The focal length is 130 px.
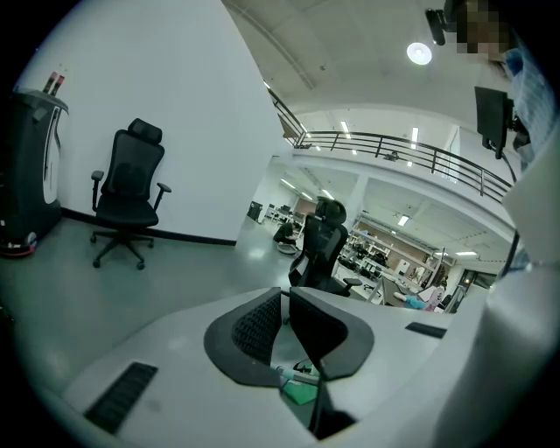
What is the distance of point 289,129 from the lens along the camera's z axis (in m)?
3.67

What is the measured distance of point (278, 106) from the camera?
3.25 metres

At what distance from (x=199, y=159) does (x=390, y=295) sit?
2153 millimetres

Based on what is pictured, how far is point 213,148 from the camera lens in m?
1.34

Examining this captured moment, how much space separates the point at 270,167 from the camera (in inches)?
180.40

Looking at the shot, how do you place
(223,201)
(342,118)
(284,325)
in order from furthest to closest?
(342,118) → (223,201) → (284,325)

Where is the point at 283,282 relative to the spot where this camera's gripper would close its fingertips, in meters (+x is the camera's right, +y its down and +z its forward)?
(-0.011, 0.775, 1.666)

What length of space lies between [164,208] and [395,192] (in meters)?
4.24

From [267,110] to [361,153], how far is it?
7.856ft

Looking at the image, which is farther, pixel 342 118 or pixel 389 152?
pixel 342 118

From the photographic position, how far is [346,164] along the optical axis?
2.87 meters

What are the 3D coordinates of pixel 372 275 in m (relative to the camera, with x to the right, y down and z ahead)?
(1.932, 1.121, 2.449)

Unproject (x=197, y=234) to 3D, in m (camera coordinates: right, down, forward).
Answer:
(-1.197, 0.157, 1.648)

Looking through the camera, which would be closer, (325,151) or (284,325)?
(284,325)

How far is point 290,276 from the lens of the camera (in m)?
1.23

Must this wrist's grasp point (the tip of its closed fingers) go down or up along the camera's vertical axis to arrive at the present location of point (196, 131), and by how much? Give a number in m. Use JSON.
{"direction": "up", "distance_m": 1.069}

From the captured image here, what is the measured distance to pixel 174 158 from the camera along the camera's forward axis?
1.11m

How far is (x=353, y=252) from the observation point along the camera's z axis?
2.70m

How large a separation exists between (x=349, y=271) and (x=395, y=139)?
3.38m

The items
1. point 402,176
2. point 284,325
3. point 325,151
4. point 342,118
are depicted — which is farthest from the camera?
point 342,118

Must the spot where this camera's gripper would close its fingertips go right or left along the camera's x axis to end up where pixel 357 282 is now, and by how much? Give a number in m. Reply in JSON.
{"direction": "right", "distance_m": 0.634}

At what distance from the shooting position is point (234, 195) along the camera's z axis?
1807 millimetres

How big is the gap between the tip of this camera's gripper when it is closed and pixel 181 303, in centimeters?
115.5

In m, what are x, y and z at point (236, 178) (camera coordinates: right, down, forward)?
(-0.644, -0.620, 1.718)

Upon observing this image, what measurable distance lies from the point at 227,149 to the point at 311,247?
1.51 metres

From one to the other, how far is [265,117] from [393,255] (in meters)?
6.53
